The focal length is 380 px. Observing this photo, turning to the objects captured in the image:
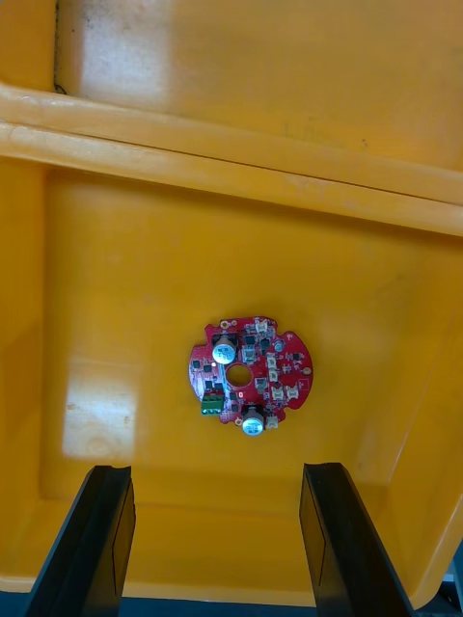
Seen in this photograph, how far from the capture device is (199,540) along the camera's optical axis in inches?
12.28

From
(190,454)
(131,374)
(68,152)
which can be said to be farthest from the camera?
(190,454)

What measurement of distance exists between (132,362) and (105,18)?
0.716 feet

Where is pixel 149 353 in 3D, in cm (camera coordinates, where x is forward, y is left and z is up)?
(28.2, 5.4, -4.0)

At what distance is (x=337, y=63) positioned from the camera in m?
0.23

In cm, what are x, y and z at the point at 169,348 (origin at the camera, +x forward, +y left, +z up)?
(28.1, 3.9, -3.6)

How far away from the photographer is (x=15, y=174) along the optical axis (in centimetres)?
20.9

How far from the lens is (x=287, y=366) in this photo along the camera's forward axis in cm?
27.6

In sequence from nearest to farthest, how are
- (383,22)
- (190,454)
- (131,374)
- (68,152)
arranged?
(68,152) → (383,22) → (131,374) → (190,454)

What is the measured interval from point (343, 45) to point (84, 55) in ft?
0.50

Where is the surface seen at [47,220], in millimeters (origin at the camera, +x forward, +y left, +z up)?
(246, 114, 52)

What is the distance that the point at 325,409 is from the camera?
12.06 inches

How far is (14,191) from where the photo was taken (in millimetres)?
212

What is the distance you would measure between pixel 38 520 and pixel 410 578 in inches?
11.99

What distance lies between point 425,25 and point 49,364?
33.3 centimetres

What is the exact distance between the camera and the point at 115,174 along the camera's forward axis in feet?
0.59

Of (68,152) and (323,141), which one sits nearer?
(68,152)

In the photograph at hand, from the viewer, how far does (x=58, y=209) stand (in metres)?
0.24

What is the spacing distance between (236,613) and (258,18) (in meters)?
0.42

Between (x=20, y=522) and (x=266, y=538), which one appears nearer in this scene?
(x=20, y=522)

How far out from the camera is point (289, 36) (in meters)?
0.22

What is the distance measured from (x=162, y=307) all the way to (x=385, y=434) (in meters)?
0.22

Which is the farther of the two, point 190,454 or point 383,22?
point 190,454
